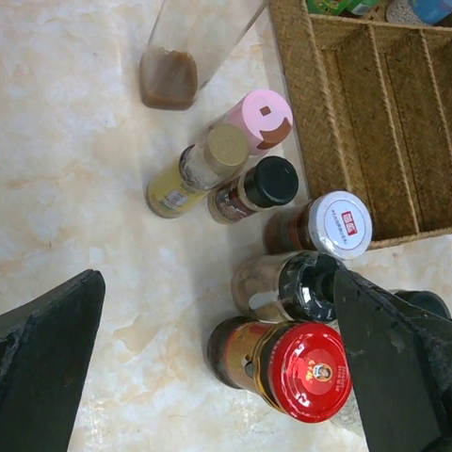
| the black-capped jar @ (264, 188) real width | 3 cm |
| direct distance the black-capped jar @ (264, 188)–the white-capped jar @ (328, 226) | 7 cm |
